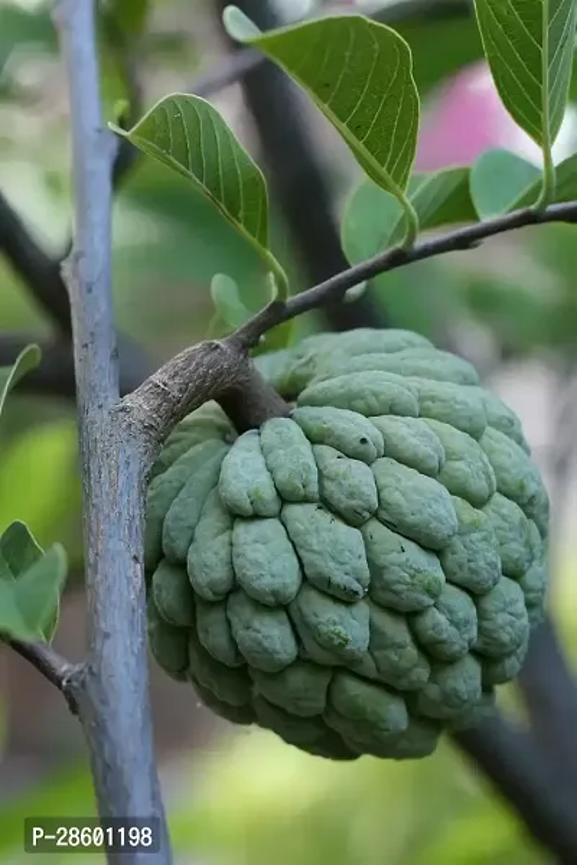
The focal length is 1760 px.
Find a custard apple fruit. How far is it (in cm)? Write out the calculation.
Location: (351, 549)
Opposite edges: (250, 722), (460, 359)
Span in pixels = sqrt((460 - 250)**2 + (722 - 359)**2) = 419 px
Actual span ~ 8.8 cm
Distance = focal length * actual span / span in pixels = 1760 * 8.8 / 419 = 37.0 cm
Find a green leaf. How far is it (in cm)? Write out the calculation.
Location: (352, 88)
Opposite edges: (234, 7), (416, 229)
Span in pixels = sqrt((416 - 234)**2 + (229 - 7)**2) = 287 px
Actual span ~ 5.4 cm
Distance = focal length * actual span / span in pixels = 1760 * 5.4 / 287 = 33.1 cm
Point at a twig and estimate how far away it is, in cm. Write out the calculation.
Location: (48, 666)
Opposite edges: (7, 640), (77, 707)
Span in pixels = sqrt((77 - 7)**2 + (707 - 640)**2) = 97 px
Actual span ~ 1.6 cm
Distance = focal length * actual span / span in pixels = 1760 * 1.6 / 97 = 29.0 cm
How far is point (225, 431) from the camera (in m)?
0.396
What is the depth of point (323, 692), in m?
0.370
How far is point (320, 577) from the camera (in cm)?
35.5
